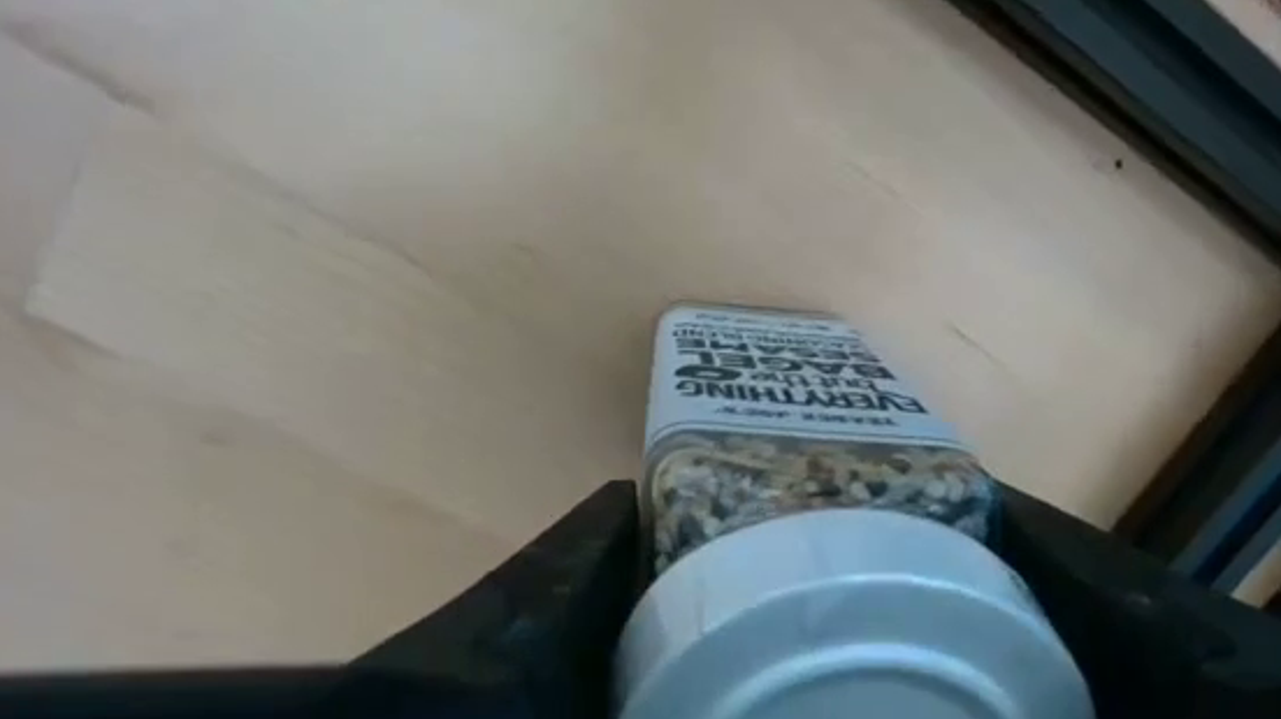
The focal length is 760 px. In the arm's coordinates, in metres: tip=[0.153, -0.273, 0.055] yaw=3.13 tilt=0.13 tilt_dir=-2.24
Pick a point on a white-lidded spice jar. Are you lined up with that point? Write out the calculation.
White-lidded spice jar: pixel (850, 676)
Going straight down, the gripper lands at: (792, 526)
Error right in the image ≈ -0.003 m
Error up in the image ≈ 0.008 m (as if seen from straight overhead; perspective puts the point's pixel below the landing spot)
Image right, in the arm's axes = (cos(yaw), sin(yaw)) = (cos(3.13), sin(3.13)) = (-1.000, 0.012)
Image up, in the arm's axes = (-sin(yaw), cos(yaw)) = (-0.012, -1.000)
Move = error right × image right + error up × image up = -0.003 × (-1.000, 0.012) + 0.008 × (-0.012, -1.000) = (0.003, -0.008) m
New position = tip + move = (0.153, -0.273) + (0.003, -0.008) = (0.156, -0.281) m
Length of the move = √(0.003² + (-0.008)²) = 0.009 m
Lined up (within 0.02 m)? 0.009 < 0.02, so yes
